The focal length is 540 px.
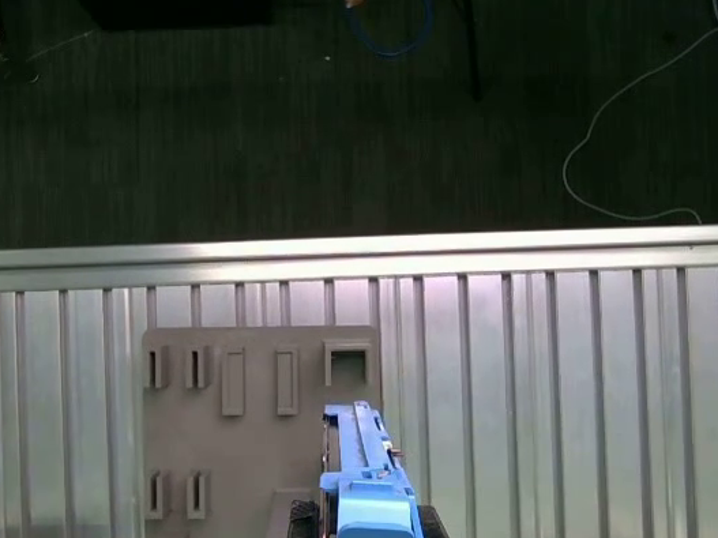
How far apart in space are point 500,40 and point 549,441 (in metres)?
1.17

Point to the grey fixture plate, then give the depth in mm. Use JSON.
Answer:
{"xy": [235, 443], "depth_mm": 456}

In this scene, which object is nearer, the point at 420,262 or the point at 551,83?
the point at 420,262

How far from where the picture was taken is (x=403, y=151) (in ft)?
4.41

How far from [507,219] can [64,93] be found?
44.45 inches

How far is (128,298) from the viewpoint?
0.47m

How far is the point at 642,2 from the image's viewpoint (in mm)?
1430

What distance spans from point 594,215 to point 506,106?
348 mm

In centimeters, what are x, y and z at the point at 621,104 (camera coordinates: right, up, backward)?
(65.7, 41.1, -139.9)

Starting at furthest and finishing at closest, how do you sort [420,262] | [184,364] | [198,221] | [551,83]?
[551,83], [198,221], [420,262], [184,364]

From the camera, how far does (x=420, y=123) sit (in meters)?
1.35

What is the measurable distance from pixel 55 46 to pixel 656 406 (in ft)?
4.80

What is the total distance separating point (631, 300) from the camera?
498 millimetres

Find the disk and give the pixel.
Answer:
[364, 462]

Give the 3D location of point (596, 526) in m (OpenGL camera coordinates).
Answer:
(0.214, -0.233, -0.482)

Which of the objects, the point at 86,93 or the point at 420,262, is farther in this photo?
the point at 86,93

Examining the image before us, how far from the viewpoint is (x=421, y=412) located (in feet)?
1.57

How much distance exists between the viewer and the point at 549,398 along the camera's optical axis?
1.599ft

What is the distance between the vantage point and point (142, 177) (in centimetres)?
129.8
